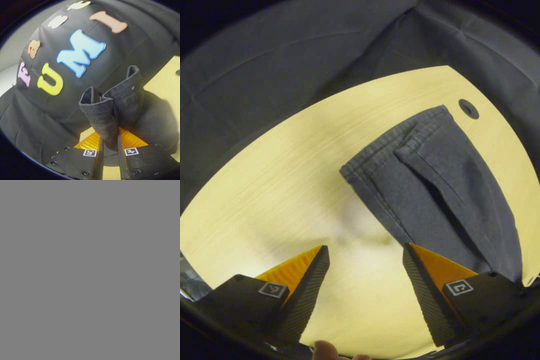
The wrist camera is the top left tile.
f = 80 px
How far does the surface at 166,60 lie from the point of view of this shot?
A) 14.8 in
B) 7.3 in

A) 14.8 in

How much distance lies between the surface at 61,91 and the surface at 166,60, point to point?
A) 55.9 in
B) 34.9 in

B) 34.9 in

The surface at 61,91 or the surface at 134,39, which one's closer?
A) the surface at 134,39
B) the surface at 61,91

A) the surface at 134,39

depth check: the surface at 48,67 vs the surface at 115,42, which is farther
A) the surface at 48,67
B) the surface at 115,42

A) the surface at 48,67

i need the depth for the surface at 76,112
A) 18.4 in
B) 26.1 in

B) 26.1 in

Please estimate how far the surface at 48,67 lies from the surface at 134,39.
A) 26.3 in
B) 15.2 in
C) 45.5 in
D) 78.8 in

A) 26.3 in

